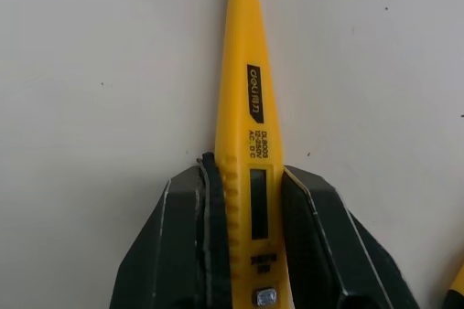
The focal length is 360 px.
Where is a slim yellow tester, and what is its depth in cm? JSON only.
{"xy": [242, 80], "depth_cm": 9.3}
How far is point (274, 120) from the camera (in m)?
0.095
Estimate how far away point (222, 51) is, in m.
0.100
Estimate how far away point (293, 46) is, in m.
0.107
